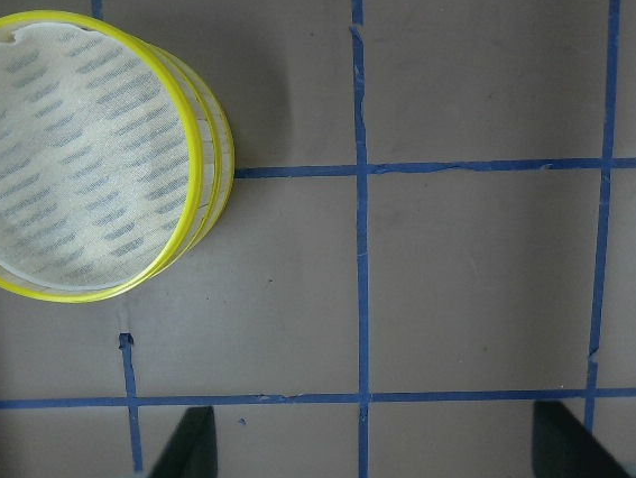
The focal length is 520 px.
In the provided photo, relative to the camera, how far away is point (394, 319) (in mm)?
531

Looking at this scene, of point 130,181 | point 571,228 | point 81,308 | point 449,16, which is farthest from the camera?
point 81,308

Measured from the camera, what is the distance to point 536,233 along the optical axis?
0.509 m

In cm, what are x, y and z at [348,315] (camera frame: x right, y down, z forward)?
(3.1, 7.8, 53.2)

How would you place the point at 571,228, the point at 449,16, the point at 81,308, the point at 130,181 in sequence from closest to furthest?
the point at 130,181 < the point at 449,16 < the point at 571,228 < the point at 81,308

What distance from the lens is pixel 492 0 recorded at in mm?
470

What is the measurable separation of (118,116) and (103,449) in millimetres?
367

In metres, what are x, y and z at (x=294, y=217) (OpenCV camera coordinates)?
(-0.023, -0.022, 0.515)

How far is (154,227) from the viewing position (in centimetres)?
43.4

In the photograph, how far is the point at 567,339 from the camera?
0.528 meters

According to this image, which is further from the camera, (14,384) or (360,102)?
(14,384)

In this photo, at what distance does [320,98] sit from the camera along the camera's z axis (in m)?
0.493

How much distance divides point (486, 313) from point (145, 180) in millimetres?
349

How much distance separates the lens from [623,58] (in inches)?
18.66

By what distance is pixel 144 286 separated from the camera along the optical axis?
536 mm

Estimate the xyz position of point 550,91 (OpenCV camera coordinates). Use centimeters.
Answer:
(21.9, -13.9, 48.3)

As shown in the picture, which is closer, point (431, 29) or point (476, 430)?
point (431, 29)

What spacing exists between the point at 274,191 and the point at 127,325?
20.8 cm

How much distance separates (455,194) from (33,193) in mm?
375

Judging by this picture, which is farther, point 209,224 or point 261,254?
point 261,254

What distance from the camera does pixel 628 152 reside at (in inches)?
19.28

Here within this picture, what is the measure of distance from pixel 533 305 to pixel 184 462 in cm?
47.4

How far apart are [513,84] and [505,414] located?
0.335 m
